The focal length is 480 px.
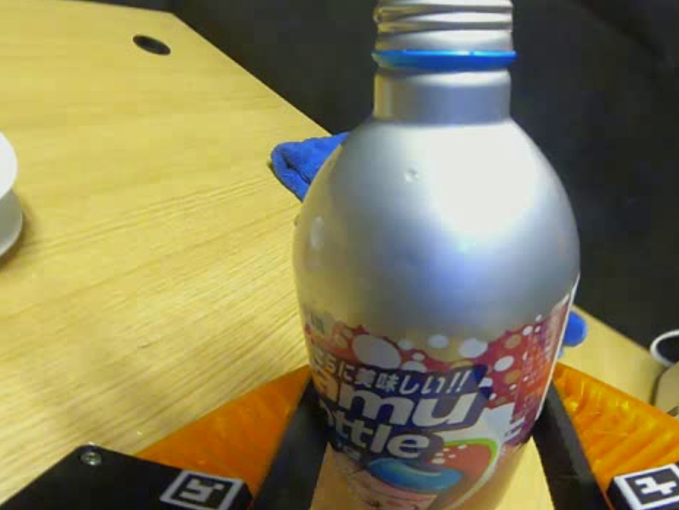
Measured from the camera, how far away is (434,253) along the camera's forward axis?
7.8 cm

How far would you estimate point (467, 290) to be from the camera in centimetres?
7.8

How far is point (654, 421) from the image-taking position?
3.66 inches

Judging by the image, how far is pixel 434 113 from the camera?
79 millimetres

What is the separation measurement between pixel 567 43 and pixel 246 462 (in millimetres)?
464

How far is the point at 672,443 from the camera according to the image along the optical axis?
0.266 feet

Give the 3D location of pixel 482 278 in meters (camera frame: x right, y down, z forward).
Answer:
(0.024, 0.005, 0.077)

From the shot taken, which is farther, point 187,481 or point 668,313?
point 668,313

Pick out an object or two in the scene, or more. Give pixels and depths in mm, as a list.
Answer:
- counter [95, 265]: 270 mm
- bottle [437, 265]: 78 mm

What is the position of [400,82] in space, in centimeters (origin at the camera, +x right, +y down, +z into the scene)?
(1.1, -3.5, 7.9)

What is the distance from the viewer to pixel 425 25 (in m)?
0.07

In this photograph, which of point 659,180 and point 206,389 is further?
point 659,180

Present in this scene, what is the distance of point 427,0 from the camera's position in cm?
7.1

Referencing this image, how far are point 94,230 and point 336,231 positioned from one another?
0.26m

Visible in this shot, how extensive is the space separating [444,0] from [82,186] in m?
0.32

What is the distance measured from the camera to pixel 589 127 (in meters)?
0.40

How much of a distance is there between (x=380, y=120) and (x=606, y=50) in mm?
408
